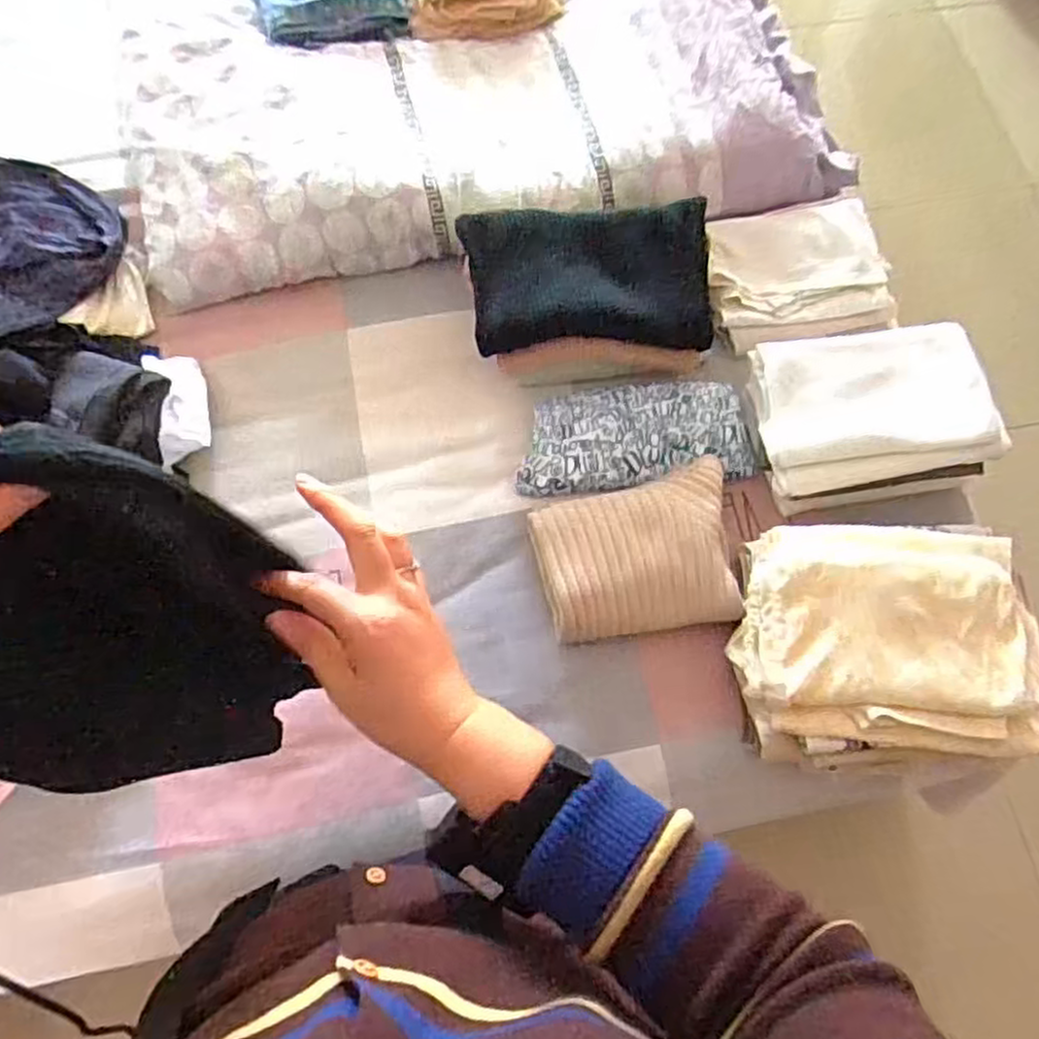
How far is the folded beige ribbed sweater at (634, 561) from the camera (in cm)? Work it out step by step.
Edges: (537, 567), (727, 538)
True size: about 22.5 cm
Size in pixels = sqrt((727 - 537)^2 + (567 - 538)^2) = 192 px
Focal length: about 750 px
Depth = focal length * true size / size in pixels = 750 * 22.5 / 192 = 87.9 cm
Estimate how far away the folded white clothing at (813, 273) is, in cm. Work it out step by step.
Edges: (710, 298), (888, 265)
True size: about 24.8 cm
Size in pixels = sqrt((888 - 710)^2 + (298 - 265)^2) = 181 px
Depth = focal length * true size / size in pixels = 750 * 24.8 / 181 = 102.8 cm
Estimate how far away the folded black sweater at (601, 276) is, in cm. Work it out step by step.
Edges: (472, 291), (708, 274)
True size: about 29.3 cm
Size in pixels = sqrt((708 - 472)^2 + (291 - 274)^2) = 237 px
Depth = focal length * true size / size in pixels = 750 * 29.3 / 237 = 92.7 cm
